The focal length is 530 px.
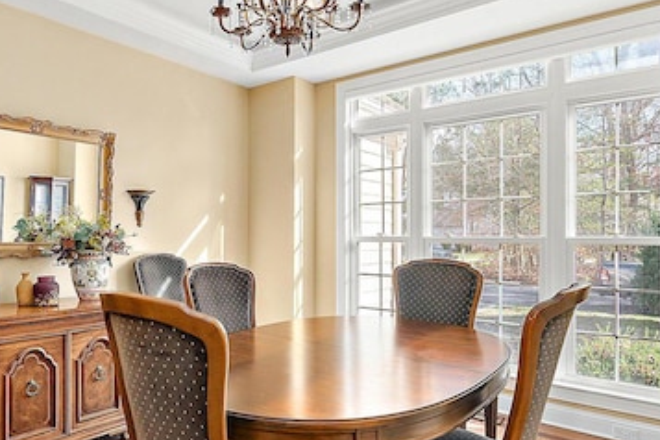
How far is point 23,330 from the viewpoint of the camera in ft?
8.32

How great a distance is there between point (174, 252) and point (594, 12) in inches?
129

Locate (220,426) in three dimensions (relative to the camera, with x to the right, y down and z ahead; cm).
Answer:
(-26, 49, 121)

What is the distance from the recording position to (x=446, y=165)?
4197 mm

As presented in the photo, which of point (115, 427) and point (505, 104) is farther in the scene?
point (505, 104)

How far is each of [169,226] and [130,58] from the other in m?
1.27

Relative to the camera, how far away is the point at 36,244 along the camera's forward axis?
3057 mm

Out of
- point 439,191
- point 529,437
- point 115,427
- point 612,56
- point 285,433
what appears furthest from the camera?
point 439,191

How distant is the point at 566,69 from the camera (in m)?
3.71

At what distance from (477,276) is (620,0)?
187 centimetres

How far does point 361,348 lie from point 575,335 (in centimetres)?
210

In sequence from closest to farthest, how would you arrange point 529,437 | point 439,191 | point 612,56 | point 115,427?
1. point 529,437
2. point 115,427
3. point 612,56
4. point 439,191

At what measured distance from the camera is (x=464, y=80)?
4118 millimetres

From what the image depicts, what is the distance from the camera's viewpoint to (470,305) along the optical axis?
293 centimetres

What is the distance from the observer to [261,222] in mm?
4689

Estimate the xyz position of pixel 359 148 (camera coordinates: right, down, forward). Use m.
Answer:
(0.22, -0.61, 4.63)

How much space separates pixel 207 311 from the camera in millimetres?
2710

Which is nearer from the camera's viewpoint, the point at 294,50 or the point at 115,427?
the point at 115,427

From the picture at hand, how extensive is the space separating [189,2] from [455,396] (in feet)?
9.97

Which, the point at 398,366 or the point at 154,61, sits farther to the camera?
the point at 154,61

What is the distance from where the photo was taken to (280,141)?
15.1ft

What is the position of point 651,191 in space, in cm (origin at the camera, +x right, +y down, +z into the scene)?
(191, -16, 345)

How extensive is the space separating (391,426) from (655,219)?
2.75m
